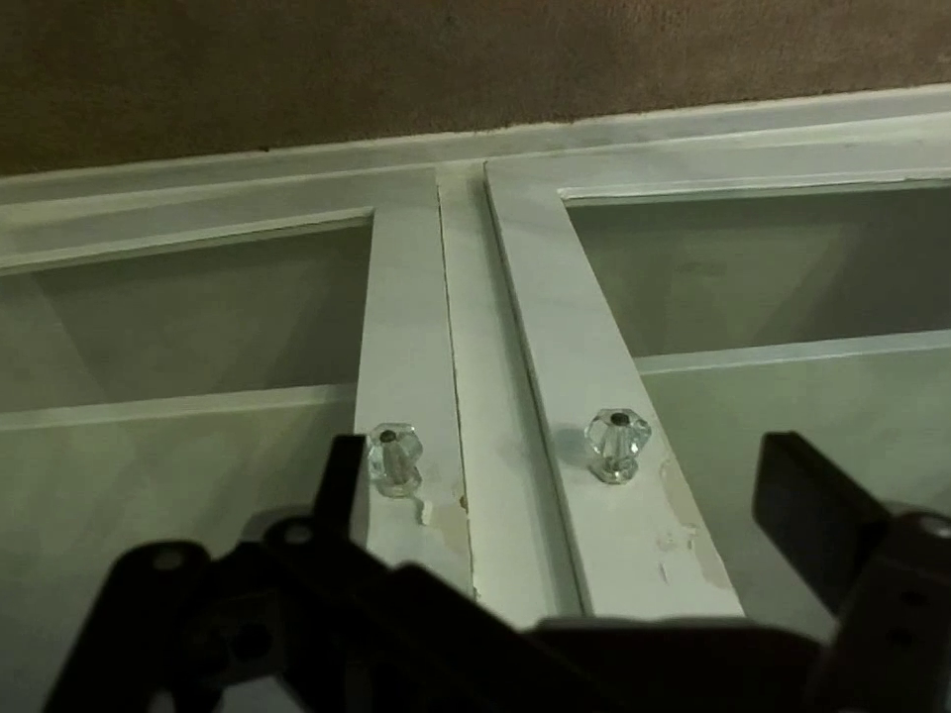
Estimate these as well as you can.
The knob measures three centimetres across.
